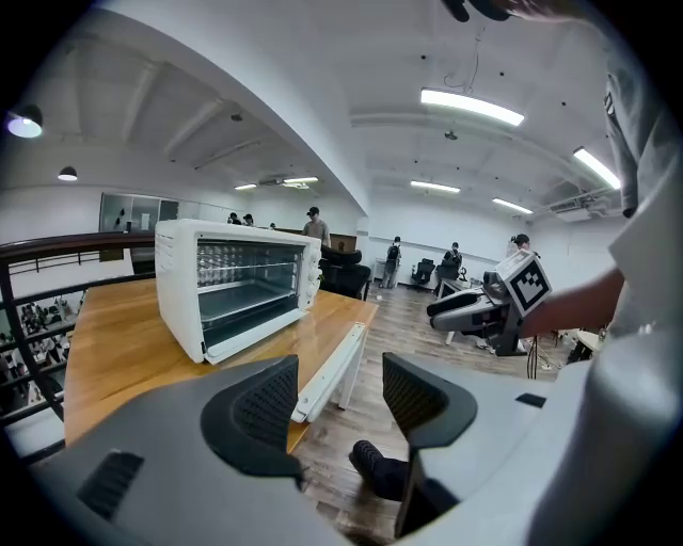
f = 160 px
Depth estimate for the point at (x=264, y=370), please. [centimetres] Looks like 7.1 centimetres.
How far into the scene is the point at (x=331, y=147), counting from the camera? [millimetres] That's 2108 millimetres.
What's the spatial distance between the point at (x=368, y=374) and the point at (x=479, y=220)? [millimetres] roughly 5424 millimetres
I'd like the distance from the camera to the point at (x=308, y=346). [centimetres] I'd say 39.6 centimetres.
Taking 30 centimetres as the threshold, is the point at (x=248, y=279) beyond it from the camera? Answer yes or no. yes
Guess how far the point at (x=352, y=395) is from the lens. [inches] I'd say 40.3 inches.
